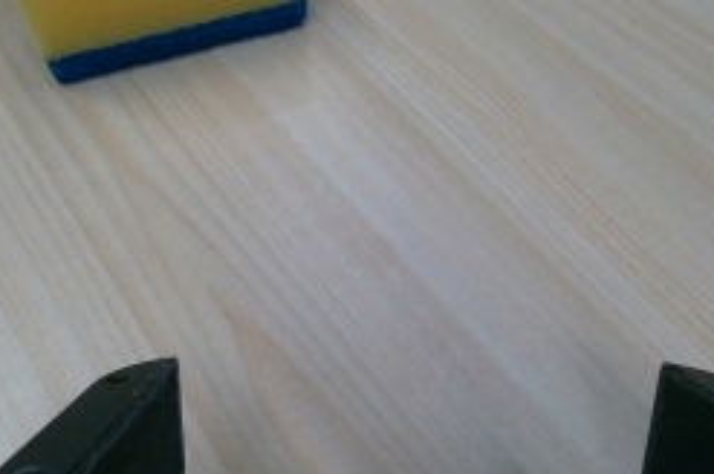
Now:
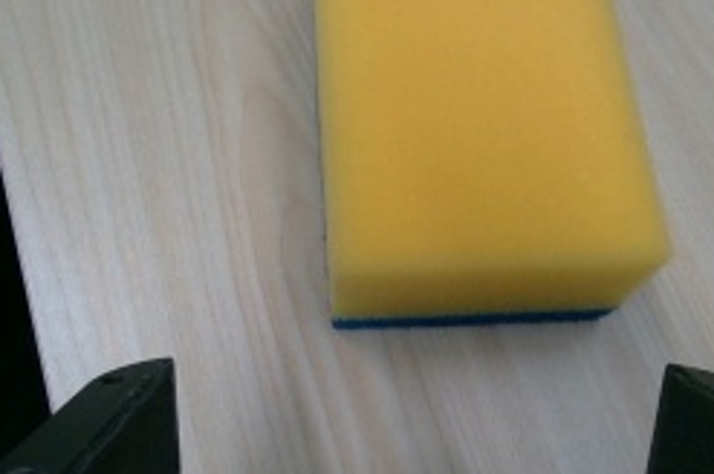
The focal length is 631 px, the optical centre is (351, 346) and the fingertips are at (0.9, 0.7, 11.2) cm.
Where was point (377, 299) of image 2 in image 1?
[78, 25]
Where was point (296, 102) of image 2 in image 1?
out of view
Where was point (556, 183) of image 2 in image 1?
out of view
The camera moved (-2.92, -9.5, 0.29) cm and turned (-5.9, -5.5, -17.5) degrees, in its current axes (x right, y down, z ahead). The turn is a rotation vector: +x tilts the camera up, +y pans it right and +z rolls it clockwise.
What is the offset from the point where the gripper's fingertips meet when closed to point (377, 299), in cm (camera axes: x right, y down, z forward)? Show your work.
In image 1: (78, 25)
Lens distortion: small
Corrected for the turn = (78, 25) rotated by (5.9, 5.5, 17.5) degrees = (252, -112)
Shift in y = -112 - 299 = -411 px
Pixels from centre = -112 - 346 = -458 px
Depth = (focal length · move down - pixels from centre · move ahead) / shift = (631 · (-9.5) - (-458) · 0.29) / (-411) = (-5994.5 - (-132.82)) / (-411) = -5861.68 / (-411) = 14.3 cm
Right of the camera = (x - centre x) · depth / focal length = (377 - 351) · 14.3 / 631 = 0.6 cm
Down from the camera = (y - centre y) · depth / focal length = (299 - 346) · 14.3 / 631 = -1.1 cm
Offset = (right, down, depth) - fingertips = (0.6, -1.1, 14.3) - (0.9, 0.7, 11.2) = (-0.3, -1.8, 3.1) cm
Between the fingers? no
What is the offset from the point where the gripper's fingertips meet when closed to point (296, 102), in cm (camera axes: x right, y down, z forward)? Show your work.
In image 1: out of view, so can't triangulate
Depth ≈ 17.3 cm
Right of the camera = (x - centre x) · depth / focal length = (296 - 351) · 17.3 / 631 = -1.5 cm
Down from the camera = (y - centre y) · depth / focal length = (102 - 346) · 17.3 / 631 = -6.7 cm
Offset = (right, down, depth) - fingertips = (-1.5, -6.7, 17.3) - (0.9, 0.7, 11.2) = (-2.4, -7.4, 6.1) cm
Between the fingers? no
